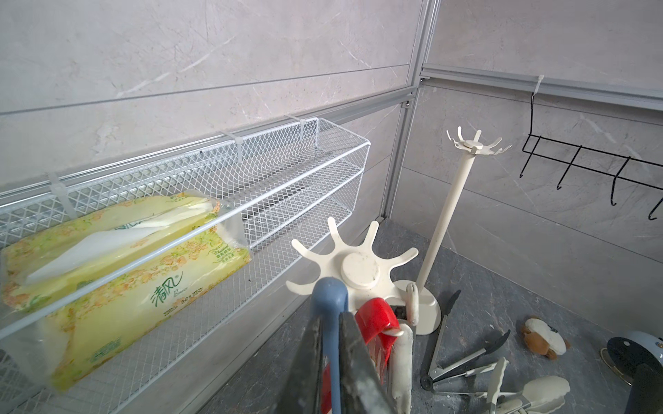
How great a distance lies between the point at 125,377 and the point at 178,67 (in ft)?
0.872

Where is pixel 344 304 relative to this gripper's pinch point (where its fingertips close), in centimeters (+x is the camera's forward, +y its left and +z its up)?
(0.5, -0.6, 0.7)

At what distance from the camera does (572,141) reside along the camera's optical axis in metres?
0.519

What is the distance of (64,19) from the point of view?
6.41 inches

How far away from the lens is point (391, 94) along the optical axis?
54.6cm

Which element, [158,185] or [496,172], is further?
[496,172]

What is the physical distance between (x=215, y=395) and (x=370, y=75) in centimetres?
66.2

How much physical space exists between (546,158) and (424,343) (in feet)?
1.651

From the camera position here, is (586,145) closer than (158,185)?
No

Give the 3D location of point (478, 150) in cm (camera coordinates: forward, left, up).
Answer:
(35.9, -22.8, 6.9)

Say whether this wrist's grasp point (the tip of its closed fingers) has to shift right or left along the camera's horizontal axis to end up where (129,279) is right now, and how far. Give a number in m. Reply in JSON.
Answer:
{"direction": "left", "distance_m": 0.131}

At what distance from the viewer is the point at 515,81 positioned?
1.712ft

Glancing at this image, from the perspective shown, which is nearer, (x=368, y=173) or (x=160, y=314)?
(x=160, y=314)

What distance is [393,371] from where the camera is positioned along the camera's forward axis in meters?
0.163

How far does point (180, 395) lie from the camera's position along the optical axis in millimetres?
395

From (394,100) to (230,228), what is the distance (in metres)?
0.513

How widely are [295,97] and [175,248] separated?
10.69 inches

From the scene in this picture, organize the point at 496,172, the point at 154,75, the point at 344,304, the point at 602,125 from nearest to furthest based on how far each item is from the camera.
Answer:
the point at 344,304 < the point at 154,75 < the point at 602,125 < the point at 496,172

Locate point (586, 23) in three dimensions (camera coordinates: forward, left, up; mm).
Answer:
(445, -493, 315)

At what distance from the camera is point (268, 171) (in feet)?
1.141

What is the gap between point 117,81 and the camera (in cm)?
19.6

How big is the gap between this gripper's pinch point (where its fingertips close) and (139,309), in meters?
0.130

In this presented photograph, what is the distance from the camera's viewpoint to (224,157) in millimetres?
278

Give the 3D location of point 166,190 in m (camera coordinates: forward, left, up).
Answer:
(0.236, 0.167, 0.007)

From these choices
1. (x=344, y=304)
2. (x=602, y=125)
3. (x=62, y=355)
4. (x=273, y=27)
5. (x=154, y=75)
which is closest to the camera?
(x=344, y=304)

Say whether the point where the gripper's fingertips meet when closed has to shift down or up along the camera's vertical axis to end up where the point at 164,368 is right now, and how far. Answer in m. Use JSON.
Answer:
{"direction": "down", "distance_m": 0.091}

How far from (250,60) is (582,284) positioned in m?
0.910
